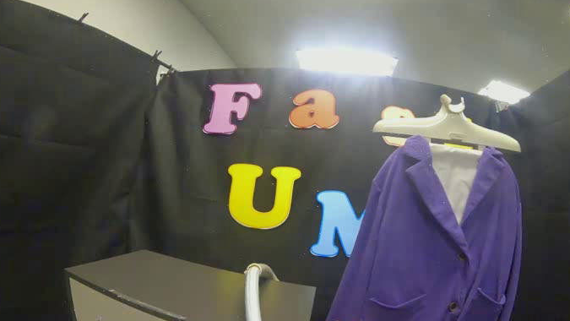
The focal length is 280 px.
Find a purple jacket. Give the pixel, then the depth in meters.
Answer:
(435,258), 0.473 meters

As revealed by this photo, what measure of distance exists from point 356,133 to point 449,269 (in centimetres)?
84.6

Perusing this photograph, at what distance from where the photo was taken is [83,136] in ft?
2.993

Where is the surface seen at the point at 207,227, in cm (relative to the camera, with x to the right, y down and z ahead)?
(-33.7, 32.7, 113.0)

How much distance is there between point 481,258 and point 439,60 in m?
3.030

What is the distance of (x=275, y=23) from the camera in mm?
2471

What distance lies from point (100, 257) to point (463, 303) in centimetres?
127.6

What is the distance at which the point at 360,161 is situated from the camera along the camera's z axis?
1.166m

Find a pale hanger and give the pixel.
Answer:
(447,127)

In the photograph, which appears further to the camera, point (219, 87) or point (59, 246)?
point (219, 87)

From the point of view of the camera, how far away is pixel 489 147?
52.8 cm

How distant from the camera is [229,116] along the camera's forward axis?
4.175 ft

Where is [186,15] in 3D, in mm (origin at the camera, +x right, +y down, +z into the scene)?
(-791, -1492, 1981)

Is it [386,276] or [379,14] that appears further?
[379,14]

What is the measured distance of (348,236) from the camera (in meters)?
1.068

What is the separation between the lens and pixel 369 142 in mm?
1187

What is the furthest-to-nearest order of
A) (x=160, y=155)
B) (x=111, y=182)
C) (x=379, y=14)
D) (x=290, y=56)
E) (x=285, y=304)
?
(x=290, y=56)
(x=379, y=14)
(x=160, y=155)
(x=111, y=182)
(x=285, y=304)

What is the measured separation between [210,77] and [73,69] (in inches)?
26.82

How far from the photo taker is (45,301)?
0.619 meters
